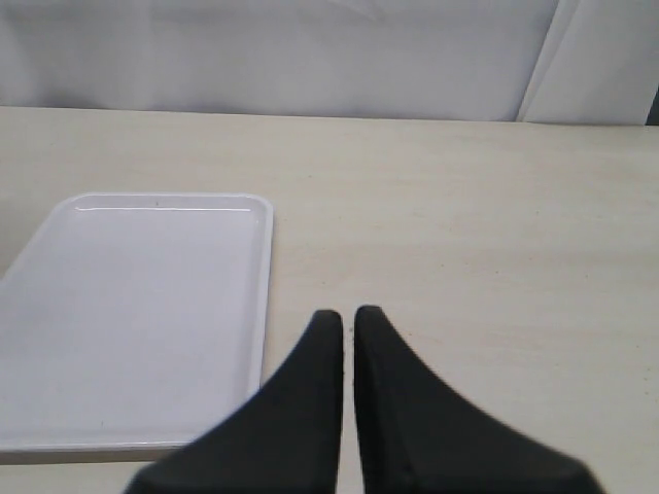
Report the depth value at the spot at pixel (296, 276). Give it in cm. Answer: 42.2
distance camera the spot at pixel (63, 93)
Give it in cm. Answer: 69.8
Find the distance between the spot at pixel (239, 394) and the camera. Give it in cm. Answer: 32.6
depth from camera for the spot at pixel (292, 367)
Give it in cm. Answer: 8.6
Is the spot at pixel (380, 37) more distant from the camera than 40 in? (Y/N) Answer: N.
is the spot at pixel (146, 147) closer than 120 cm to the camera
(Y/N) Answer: Y.
